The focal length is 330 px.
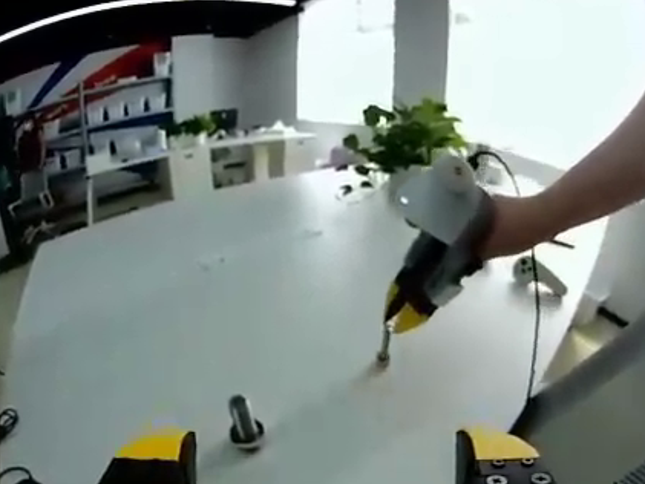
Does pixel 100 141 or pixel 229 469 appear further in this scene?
pixel 100 141

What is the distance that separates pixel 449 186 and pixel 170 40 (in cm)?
626.2

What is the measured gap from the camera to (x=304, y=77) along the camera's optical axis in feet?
13.892

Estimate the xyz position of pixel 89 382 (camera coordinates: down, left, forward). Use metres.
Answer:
(0.179, 0.323, 0.331)

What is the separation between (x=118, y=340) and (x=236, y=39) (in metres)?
6.188

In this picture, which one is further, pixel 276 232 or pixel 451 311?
pixel 276 232

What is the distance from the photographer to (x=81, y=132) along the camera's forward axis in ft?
12.799

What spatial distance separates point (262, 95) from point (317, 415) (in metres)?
5.518

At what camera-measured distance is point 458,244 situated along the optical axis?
11.27 inches

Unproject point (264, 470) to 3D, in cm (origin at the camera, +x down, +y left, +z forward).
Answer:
(21.7, 5.7, 25.1)

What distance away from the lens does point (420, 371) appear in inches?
14.92

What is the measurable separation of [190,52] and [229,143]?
3.068m

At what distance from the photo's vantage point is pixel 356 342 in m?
0.433

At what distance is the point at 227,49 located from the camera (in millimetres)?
4993

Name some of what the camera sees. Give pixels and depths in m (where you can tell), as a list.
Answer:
- vr controller [532, 273]
- potted plant [406, 147]: 0.967 m
- white table [192, 300]: 0.520 m

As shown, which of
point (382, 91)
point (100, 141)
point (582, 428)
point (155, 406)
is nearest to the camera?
point (582, 428)

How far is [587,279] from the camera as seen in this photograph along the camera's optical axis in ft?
2.037

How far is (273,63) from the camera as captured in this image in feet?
15.315
